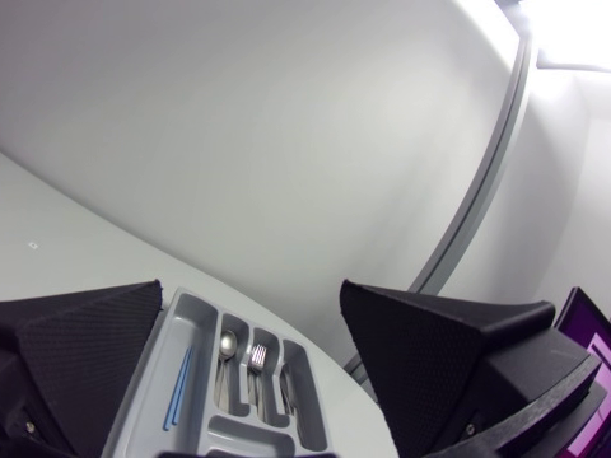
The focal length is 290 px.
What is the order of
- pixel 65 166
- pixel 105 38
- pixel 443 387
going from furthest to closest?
pixel 65 166, pixel 105 38, pixel 443 387

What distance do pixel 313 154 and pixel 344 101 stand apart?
0.17m

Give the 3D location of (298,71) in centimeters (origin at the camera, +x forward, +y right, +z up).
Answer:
(64.5, -0.5, 38.8)

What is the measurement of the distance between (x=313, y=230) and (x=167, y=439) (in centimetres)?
62.3

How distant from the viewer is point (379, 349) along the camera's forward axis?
0.08m

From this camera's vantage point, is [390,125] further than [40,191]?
Yes

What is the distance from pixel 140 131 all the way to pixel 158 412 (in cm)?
60.1

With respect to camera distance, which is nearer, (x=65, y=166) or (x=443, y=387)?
(x=443, y=387)

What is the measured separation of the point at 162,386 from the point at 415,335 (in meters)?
0.39

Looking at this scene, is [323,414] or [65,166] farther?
[65,166]

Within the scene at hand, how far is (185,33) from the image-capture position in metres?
0.53

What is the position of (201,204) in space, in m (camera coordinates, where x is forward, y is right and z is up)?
(0.682, -0.255, 0.061)

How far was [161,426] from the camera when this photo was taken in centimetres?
25.8

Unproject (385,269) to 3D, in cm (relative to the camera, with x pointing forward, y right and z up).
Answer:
(90.6, 25.9, -12.9)

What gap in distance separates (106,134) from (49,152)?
0.613 feet

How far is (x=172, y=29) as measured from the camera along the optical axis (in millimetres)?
521

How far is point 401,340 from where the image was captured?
0.07 metres

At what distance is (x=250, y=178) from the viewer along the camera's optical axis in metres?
0.70

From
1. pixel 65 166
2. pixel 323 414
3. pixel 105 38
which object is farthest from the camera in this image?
pixel 65 166

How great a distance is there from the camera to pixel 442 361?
0.05 metres

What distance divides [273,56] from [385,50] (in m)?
0.33

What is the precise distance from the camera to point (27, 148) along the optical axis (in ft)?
1.58

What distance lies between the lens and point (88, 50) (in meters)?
0.46
